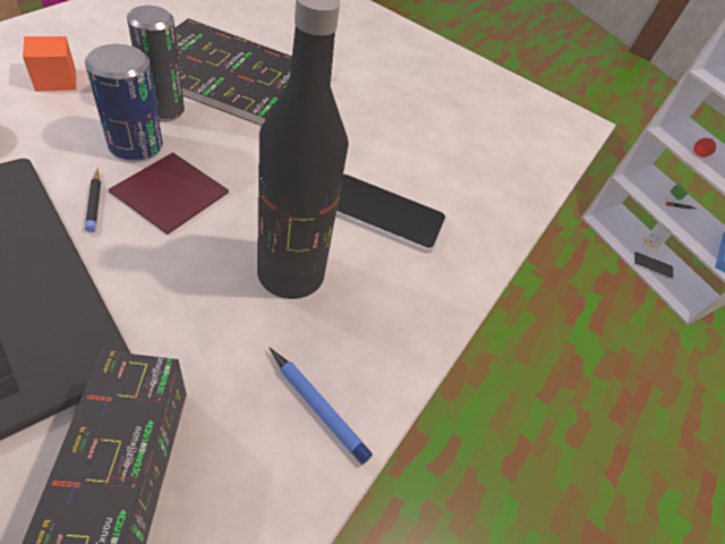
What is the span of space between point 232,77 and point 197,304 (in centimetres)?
39.4

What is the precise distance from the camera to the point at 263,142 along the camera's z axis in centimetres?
41.7

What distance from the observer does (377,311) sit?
22.24 inches

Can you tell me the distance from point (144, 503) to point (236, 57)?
65.6 cm

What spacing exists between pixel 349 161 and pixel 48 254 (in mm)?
382

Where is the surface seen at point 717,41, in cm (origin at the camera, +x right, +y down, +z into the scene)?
(100.9, -65.5, 145.3)

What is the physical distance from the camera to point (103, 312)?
1.623ft

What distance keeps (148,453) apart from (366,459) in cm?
18.0

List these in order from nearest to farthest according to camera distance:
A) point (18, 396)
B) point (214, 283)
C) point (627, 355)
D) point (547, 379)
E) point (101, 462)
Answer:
point (101, 462), point (18, 396), point (214, 283), point (547, 379), point (627, 355)

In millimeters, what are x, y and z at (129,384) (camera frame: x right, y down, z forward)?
(-181, 87, 397)

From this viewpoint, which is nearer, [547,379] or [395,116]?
[395,116]

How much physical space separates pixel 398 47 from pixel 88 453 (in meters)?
0.822

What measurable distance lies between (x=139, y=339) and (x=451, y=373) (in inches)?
43.75

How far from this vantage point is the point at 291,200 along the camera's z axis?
439 mm

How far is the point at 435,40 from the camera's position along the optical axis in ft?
3.175

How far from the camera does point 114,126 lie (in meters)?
0.596

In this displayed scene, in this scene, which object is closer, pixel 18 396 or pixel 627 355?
pixel 18 396

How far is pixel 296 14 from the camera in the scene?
0.346m

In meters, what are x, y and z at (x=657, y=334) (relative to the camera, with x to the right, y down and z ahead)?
(0.980, 0.209, 1.699)

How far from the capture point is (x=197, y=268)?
0.559 meters

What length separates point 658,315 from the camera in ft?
5.751

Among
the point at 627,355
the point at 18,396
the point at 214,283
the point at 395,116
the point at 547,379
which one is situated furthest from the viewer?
the point at 627,355
